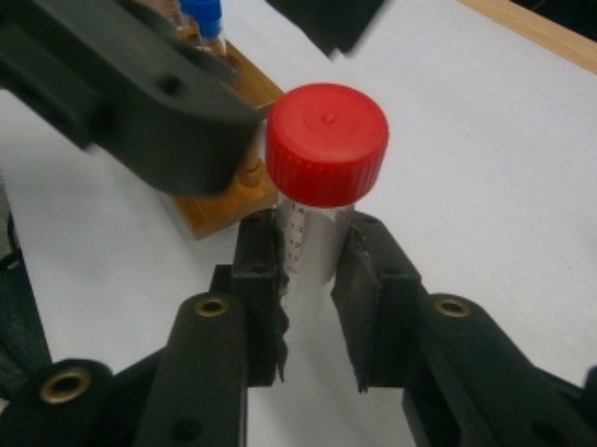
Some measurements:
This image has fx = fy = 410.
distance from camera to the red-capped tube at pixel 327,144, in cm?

approximately 5.6 cm

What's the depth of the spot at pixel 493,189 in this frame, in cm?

approximately 30.3 cm

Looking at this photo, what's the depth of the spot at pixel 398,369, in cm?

approximately 8.0 cm

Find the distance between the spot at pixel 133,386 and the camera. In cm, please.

approximately 6.0 cm

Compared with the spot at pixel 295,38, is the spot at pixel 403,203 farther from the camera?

no

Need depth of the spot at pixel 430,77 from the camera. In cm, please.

approximately 38.4 cm

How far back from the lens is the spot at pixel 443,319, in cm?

approximately 6.8 cm

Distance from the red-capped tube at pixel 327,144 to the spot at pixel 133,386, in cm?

approximately 4.6 cm

